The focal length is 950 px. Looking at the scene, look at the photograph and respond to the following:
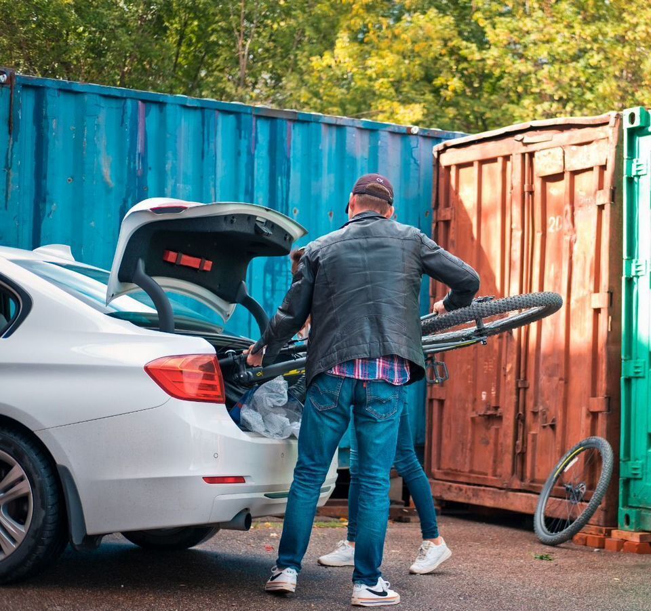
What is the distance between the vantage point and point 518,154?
7.92m

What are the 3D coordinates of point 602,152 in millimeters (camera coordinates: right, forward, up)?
(2079, 7164, 1148)

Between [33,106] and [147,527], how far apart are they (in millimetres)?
4188

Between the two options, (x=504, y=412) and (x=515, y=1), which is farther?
(x=515, y=1)

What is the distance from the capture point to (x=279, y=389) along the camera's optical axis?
16.3ft

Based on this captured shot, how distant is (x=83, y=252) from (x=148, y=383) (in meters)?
3.46

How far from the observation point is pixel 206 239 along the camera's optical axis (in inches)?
195

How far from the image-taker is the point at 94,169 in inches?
295

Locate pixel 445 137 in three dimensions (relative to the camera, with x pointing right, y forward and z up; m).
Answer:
(1.13, 8.92, 1.57)

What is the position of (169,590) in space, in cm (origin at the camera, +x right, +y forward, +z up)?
(-75, 458, -137)

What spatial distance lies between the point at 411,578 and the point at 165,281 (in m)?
2.10

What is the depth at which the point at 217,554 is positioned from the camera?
568 centimetres

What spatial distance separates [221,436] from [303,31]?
16966 millimetres

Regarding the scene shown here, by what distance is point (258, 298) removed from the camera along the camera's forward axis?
8070 mm

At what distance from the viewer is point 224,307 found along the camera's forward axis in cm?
536

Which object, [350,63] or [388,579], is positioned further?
[350,63]

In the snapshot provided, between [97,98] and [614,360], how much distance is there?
4430mm

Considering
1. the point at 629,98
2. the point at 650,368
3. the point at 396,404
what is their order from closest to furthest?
the point at 396,404
the point at 650,368
the point at 629,98

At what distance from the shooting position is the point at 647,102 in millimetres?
17375

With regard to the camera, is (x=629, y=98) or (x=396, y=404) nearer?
(x=396, y=404)

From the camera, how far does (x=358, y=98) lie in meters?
19.0

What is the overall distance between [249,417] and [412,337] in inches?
35.1

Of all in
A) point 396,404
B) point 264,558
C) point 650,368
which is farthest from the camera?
point 650,368
